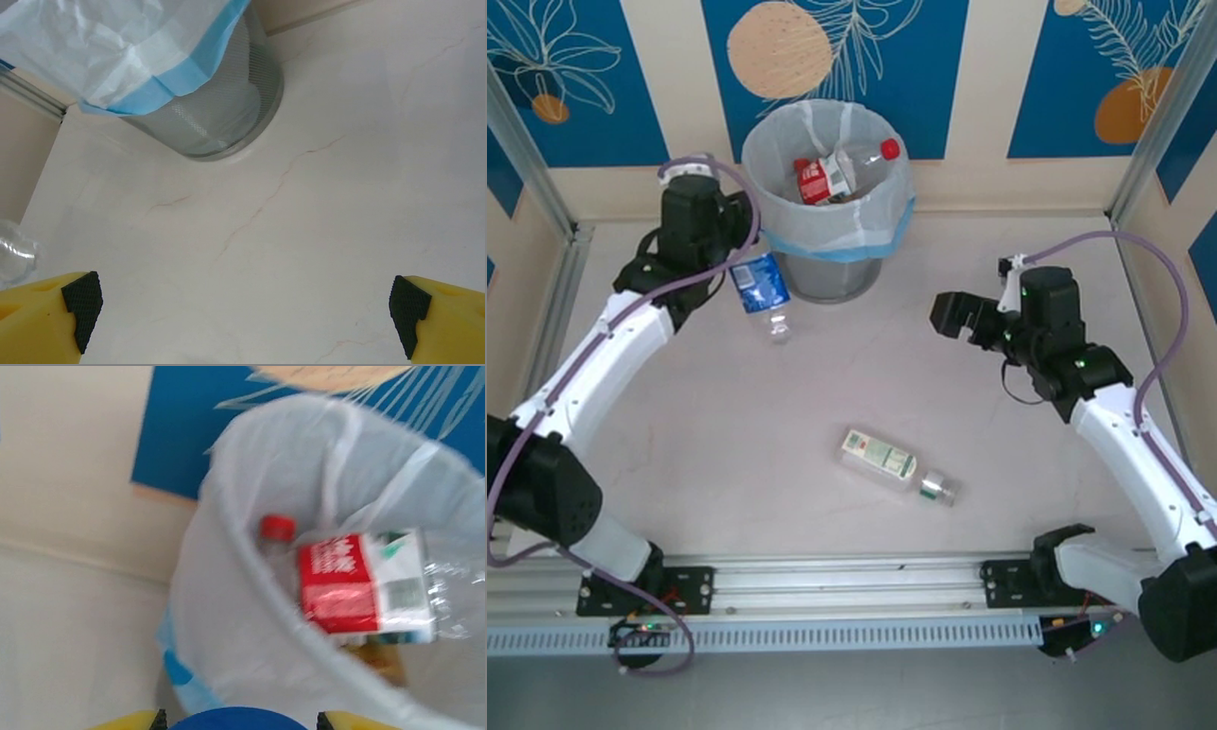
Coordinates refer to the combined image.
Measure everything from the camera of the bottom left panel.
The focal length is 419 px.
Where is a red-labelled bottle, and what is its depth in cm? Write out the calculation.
Pixel: (363, 584)
Edges: (435, 530), (435, 639)
Span in pixels = 639 - 530 = 109 px
True span ≈ 7.6 cm
Distance from the camera = focal length * true span / span in pixels = 419 * 7.6 / 109 = 29.2 cm
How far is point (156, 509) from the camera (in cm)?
44.2
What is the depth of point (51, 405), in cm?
35.7
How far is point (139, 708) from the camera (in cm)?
40.8
